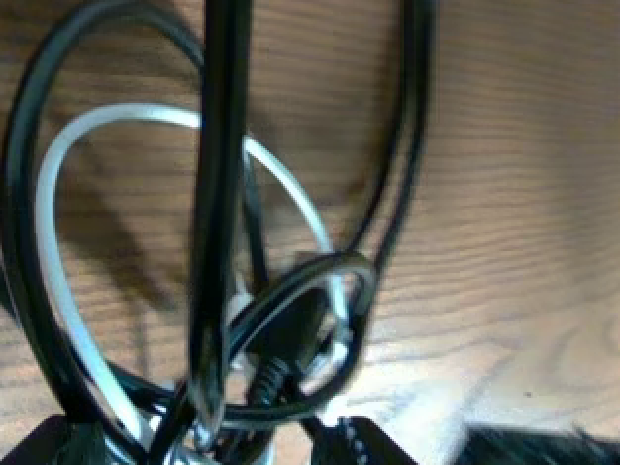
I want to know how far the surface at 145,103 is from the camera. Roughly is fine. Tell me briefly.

The camera sees the surface at 145,103 at a depth of 14 centimetres.

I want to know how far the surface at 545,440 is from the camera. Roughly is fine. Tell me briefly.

The camera sees the surface at 545,440 at a depth of 12 centimetres.

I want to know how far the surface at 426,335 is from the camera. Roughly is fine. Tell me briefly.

The camera sees the surface at 426,335 at a depth of 26 centimetres.

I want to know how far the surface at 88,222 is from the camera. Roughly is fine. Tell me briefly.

The camera sees the surface at 88,222 at a depth of 14 centimetres.

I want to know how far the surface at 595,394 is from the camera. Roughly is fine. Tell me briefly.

The camera sees the surface at 595,394 at a depth of 46 centimetres.

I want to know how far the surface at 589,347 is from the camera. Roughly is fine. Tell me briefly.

The camera sees the surface at 589,347 at a depth of 42 centimetres.

